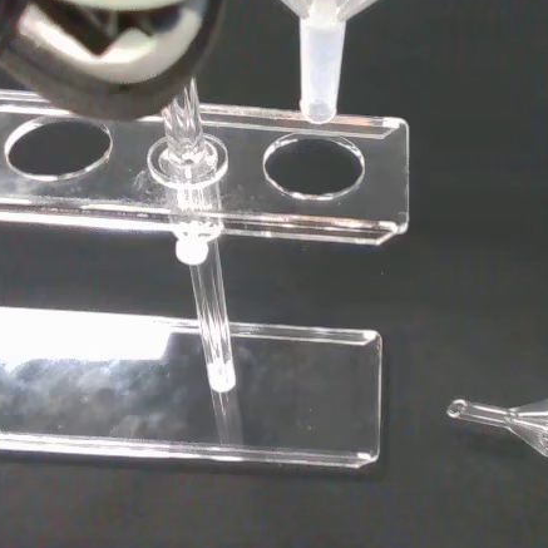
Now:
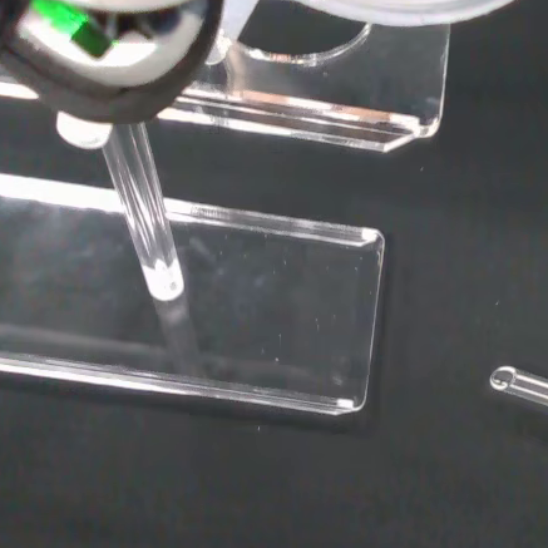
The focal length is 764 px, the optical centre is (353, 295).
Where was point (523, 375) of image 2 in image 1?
[472, 405]
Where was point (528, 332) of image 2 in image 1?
[476, 378]
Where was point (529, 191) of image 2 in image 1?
[465, 281]
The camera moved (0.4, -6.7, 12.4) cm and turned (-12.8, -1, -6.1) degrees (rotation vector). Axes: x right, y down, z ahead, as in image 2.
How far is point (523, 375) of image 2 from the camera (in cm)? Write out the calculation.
In image 1: (472, 405)
Lens distortion: small
With the camera's turn undone = (472, 405) rotated by (12.8, 1, 6.1) degrees = (481, 246)
Disparity in y = 246 - 375 = -129 px
Pixels from centre = 246 - 295 = -49 px
Depth = (focal length * move down - pixels from centre * move ahead) / disparity = (764 * (-6.7) - (-49) * 12.4) / (-129) = (-5118.8 - (-607.6)) / (-129) = -4511.2 / (-129) = 35.0 cm
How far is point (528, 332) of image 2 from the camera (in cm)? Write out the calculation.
In image 1: (476, 378)
Lens distortion: small
With the camera's turn undone = (476, 378) rotated by (12.8, 1, 6.1) degrees = (489, 220)
Disparity in y = 220 - 332 = -112 px
Pixels from centre = 220 - 295 = -75 px
Depth = (focal length * move down - pixels from centre * move ahead) / disparity = (764 * (-6.7) - (-75) * 12.4) / (-112) = (-5118.8 - (-930)) / (-112) = -4188.8 / (-112) = 37.4 cm
